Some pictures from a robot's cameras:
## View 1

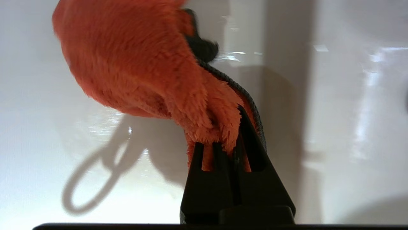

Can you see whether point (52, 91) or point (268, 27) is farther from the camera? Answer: point (268, 27)
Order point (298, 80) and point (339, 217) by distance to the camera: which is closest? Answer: point (298, 80)
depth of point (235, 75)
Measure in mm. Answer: approx. 182 mm
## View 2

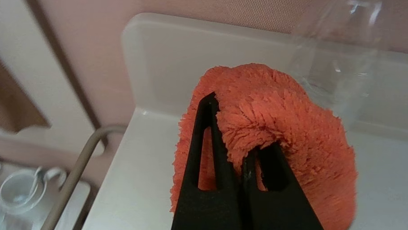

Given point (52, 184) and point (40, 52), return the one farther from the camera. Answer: point (52, 184)
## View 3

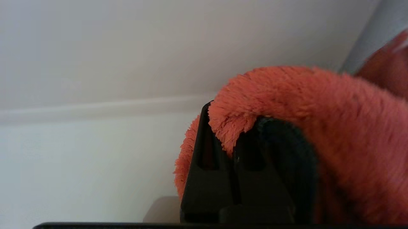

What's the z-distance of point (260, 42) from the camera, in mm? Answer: approx. 139 mm
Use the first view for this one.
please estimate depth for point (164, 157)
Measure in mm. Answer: approx. 181 mm
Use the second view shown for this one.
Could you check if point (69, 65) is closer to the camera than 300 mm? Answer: no
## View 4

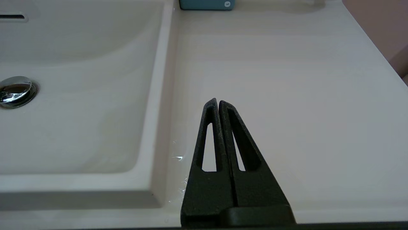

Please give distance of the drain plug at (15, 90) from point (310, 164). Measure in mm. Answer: approx. 484 mm
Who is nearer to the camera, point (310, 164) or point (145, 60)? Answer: point (310, 164)
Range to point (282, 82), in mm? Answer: approx. 306 mm
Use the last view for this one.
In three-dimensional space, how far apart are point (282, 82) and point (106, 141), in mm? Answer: approx. 278 mm
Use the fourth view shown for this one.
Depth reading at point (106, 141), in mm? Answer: approx. 306 mm
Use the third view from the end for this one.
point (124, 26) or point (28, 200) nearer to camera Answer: point (124, 26)
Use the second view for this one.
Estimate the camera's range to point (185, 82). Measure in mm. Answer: approx. 320 mm
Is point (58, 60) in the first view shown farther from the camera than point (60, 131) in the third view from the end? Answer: no
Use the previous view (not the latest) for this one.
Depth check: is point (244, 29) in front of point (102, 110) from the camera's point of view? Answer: yes
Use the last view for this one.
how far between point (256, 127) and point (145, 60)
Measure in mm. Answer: approx. 208 mm
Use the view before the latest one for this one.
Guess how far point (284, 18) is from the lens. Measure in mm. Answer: approx. 127 mm
